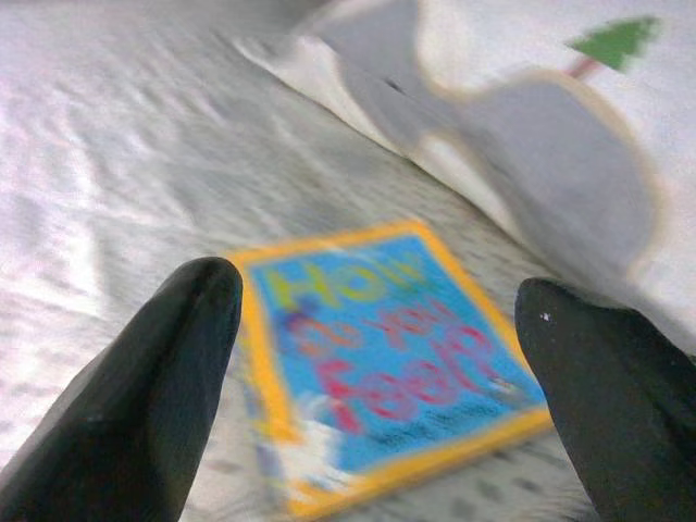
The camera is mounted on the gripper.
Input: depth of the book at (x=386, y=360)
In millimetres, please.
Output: 255 mm
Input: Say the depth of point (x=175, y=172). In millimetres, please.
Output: 413 mm
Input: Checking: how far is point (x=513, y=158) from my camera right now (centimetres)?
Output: 29 cm
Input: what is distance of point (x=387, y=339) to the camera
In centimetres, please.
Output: 27 cm
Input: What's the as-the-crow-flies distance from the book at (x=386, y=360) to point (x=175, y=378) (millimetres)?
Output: 198 mm
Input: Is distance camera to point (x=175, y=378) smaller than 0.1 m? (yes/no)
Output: yes
